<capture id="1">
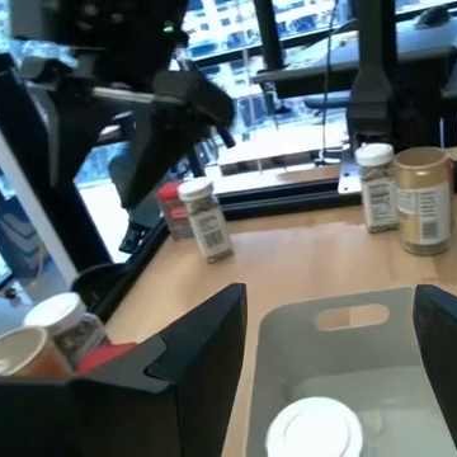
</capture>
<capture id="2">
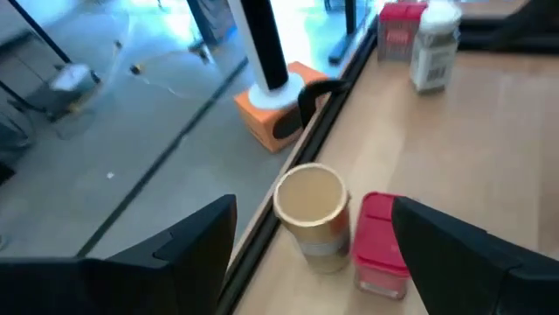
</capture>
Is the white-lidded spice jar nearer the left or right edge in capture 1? right
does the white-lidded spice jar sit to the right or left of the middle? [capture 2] right
